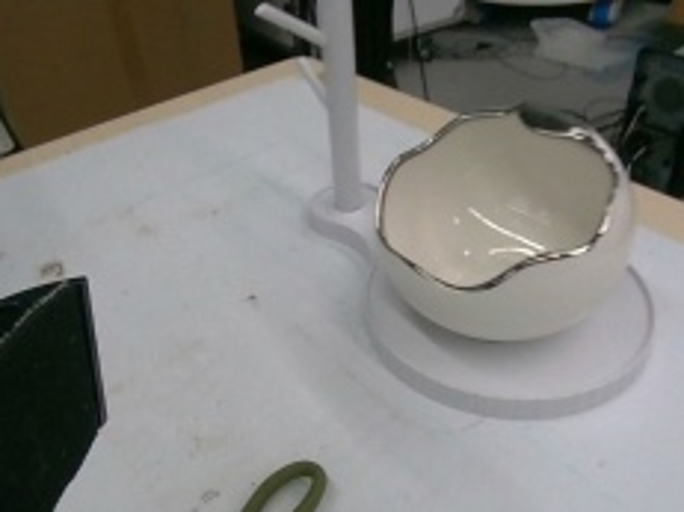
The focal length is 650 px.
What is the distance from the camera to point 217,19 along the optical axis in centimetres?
199.4

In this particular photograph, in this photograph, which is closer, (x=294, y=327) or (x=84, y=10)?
(x=294, y=327)

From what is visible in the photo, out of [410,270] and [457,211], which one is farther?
[457,211]

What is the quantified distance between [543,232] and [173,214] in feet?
0.935

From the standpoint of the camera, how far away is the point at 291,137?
0.603 meters

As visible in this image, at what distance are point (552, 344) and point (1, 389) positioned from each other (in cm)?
31.9

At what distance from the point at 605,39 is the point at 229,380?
259.7 cm

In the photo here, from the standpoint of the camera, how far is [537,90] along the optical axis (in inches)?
86.94

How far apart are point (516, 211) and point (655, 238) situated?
5.13 inches

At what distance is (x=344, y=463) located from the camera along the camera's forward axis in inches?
12.25

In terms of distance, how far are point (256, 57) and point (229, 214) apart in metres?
2.237

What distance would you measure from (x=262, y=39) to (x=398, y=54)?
21.69 inches

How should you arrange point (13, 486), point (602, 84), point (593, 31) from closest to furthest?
1. point (13, 486)
2. point (602, 84)
3. point (593, 31)

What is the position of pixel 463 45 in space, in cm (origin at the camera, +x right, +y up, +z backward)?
(48.4, 84.0, -260.2)

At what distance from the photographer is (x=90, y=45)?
6.042 feet

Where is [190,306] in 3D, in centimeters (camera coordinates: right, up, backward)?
(-9.8, -3.3, -41.4)

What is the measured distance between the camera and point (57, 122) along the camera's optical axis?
191.3cm

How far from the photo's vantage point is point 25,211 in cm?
52.6

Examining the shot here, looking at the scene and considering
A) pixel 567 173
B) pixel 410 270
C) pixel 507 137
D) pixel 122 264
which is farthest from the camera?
pixel 122 264

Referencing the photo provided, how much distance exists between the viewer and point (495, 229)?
1.229 ft

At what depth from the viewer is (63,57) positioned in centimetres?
182.2

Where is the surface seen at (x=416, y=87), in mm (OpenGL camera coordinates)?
(261, 597, -2302)

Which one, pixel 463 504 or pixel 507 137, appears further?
pixel 507 137
